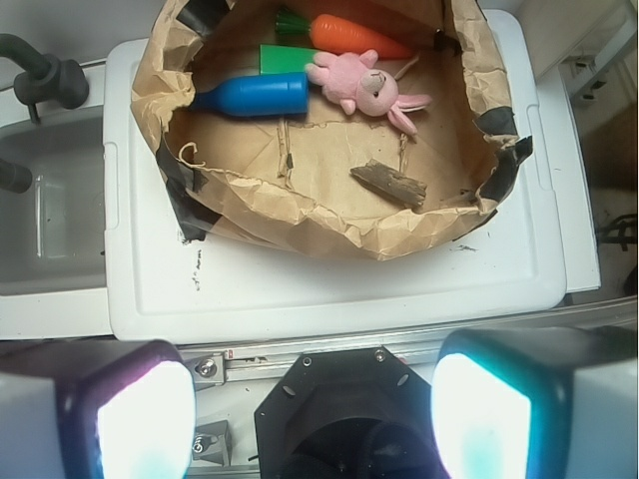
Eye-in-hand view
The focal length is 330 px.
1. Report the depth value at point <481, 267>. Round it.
0.29 meters
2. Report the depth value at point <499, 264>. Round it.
0.29 meters
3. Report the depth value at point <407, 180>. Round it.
0.28 meters
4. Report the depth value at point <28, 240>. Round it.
0.30 meters
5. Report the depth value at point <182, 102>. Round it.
0.20 meters
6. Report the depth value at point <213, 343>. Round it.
0.29 meters
